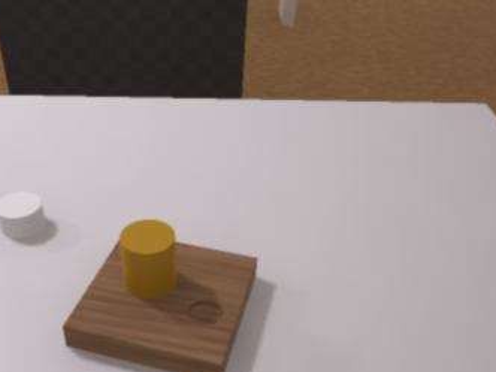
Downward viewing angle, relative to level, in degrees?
33°
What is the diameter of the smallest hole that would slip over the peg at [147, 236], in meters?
0.043 m
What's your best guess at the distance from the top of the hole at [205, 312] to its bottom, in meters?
0.003 m
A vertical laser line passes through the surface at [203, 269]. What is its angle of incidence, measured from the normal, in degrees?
0°
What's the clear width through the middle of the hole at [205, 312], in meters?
0.027 m
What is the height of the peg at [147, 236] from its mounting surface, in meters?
0.047 m
